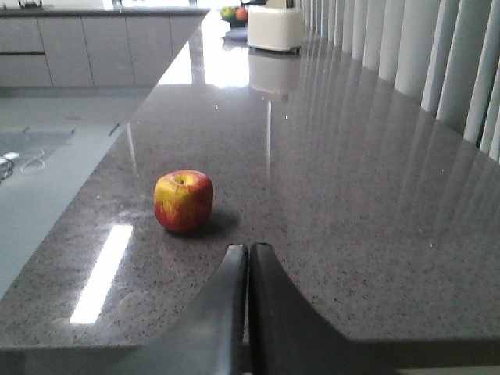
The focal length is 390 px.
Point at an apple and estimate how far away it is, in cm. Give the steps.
Location: (183, 191)
Edge pixels: (183, 169), (183, 231)
Span in pixels = 231 − 169 = 62 px
Real span ≈ 7.6 cm
Distance = focal length × real span / span in pixels = 390 × 7.6 / 62 = 47.8 cm
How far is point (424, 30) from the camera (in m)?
0.951
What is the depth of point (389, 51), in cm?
117.4
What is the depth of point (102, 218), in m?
0.499
